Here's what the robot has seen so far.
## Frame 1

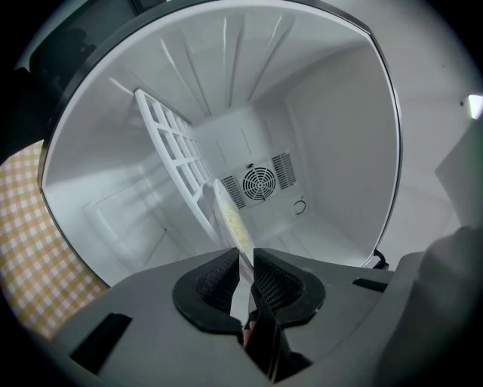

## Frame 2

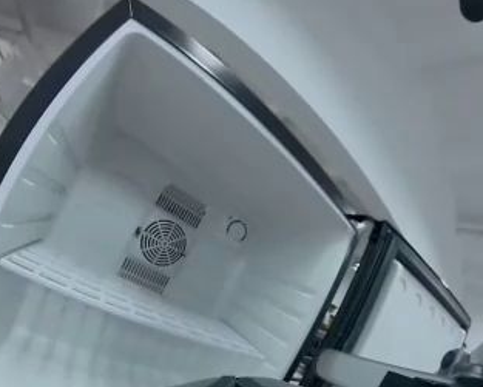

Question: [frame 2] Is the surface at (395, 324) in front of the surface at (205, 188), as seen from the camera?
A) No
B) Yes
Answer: B)

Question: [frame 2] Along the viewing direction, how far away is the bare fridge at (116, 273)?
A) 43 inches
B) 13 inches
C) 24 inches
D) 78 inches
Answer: B)

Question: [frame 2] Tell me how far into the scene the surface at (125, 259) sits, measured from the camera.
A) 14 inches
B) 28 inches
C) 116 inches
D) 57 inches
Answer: A)

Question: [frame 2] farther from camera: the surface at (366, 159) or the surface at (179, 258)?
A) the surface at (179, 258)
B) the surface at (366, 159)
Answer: B)

